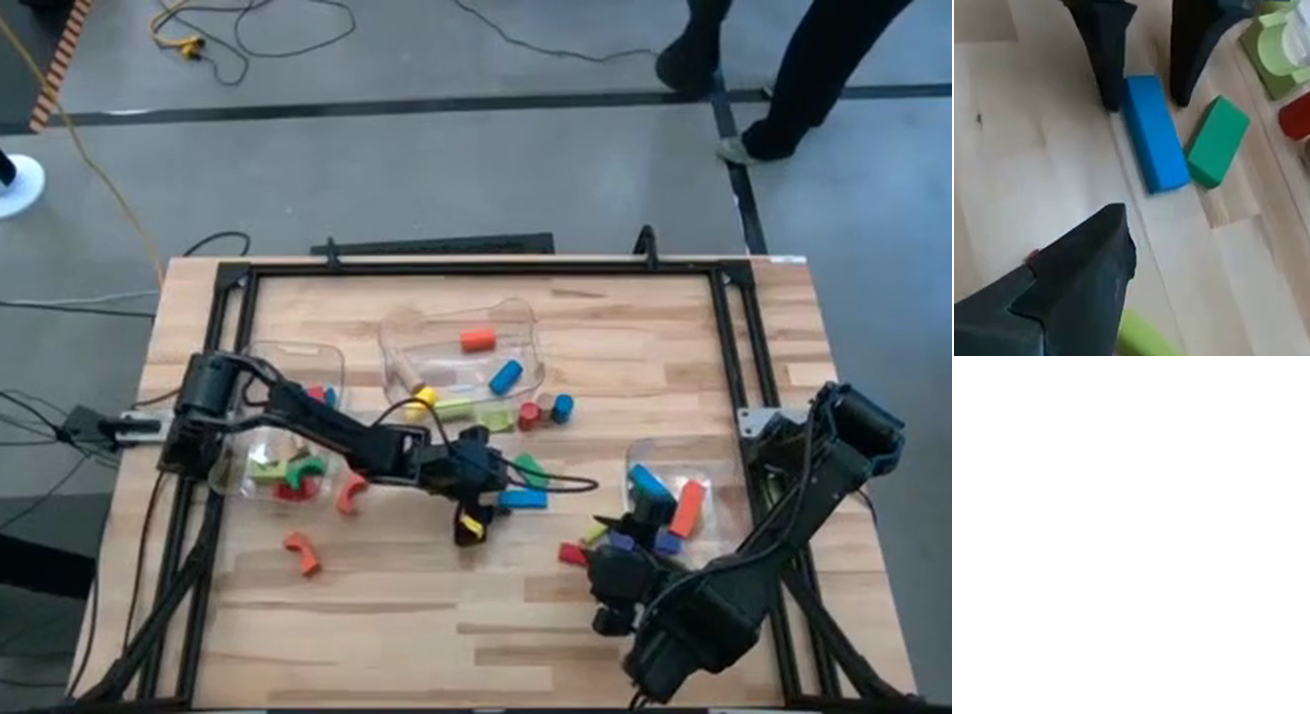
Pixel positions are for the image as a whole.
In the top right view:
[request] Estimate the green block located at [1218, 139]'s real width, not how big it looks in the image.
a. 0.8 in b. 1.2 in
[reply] b
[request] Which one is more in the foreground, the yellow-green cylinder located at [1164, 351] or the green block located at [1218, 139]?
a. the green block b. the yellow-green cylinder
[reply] b
